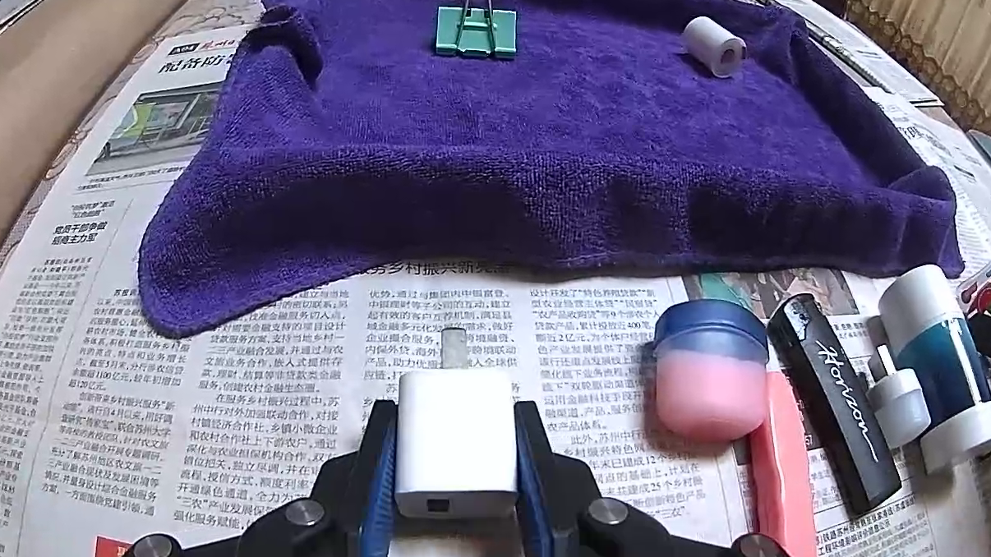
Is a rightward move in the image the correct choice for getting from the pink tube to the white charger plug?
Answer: no
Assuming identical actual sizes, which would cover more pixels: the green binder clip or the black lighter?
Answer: the black lighter
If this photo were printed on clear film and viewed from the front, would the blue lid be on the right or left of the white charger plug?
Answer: right
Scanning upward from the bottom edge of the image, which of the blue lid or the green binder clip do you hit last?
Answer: the green binder clip
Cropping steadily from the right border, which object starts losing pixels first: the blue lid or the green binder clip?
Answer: the blue lid
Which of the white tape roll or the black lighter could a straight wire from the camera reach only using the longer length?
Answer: the white tape roll
